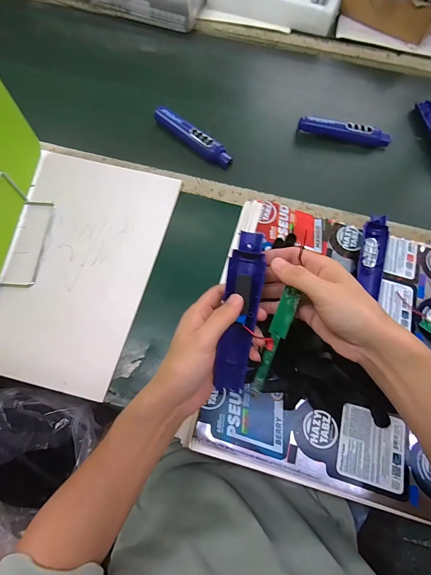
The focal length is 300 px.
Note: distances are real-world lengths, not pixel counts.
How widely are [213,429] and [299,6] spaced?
85.5 centimetres

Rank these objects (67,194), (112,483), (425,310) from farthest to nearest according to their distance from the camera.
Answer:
1. (67,194)
2. (425,310)
3. (112,483)

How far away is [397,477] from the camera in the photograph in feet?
1.154

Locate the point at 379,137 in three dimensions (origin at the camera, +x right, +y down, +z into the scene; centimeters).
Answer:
(30.8, -28.2, 55.6)

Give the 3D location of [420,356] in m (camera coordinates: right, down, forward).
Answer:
(0.176, 0.060, 0.254)

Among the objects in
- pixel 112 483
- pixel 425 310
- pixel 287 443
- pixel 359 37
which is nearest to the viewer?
pixel 112 483

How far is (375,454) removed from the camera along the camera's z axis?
36.2cm

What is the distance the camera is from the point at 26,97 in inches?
23.31

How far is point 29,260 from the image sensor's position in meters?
0.452

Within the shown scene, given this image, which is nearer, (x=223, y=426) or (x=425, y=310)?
(x=223, y=426)

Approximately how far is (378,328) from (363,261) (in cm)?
23.9

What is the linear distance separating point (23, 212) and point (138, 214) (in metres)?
0.182

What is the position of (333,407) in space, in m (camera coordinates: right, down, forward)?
(0.153, 0.155, 0.381)

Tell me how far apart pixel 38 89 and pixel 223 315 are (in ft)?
2.154

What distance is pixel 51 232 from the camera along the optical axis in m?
0.473

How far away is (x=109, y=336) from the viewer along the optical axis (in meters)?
0.418

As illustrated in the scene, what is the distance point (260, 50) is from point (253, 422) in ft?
2.488

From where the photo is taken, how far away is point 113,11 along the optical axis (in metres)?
0.684

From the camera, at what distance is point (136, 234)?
0.476 m

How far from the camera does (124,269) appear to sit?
17.72 inches

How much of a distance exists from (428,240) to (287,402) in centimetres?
36.2

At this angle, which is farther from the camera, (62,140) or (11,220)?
(62,140)

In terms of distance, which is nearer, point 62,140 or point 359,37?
point 62,140
